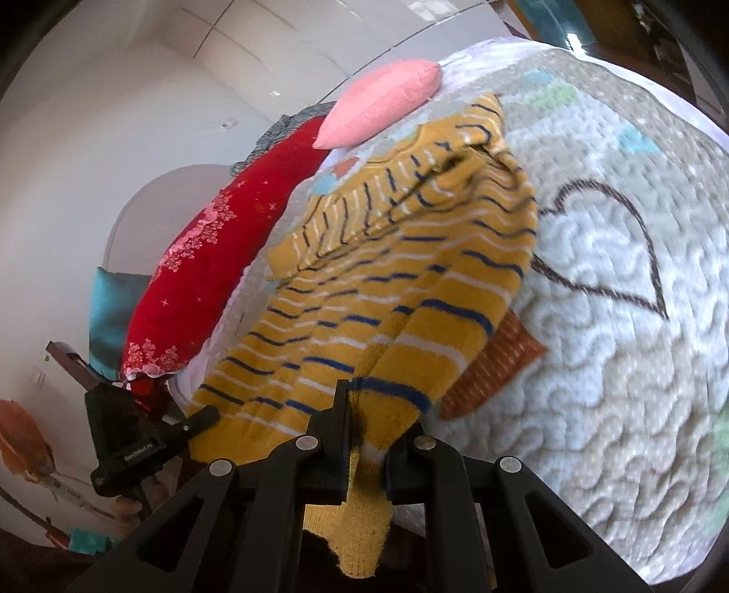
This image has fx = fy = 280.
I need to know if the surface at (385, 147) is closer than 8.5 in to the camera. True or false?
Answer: False.
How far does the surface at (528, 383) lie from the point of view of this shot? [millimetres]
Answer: The camera is 127 mm from the surface at (528, 383).
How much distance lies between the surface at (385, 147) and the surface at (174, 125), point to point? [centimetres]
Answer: Estimated: 194.5 cm.
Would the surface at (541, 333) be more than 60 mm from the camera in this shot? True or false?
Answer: True.
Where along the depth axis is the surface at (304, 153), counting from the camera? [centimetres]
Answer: Close to 87.9 cm.
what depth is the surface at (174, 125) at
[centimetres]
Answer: 135.7 cm.
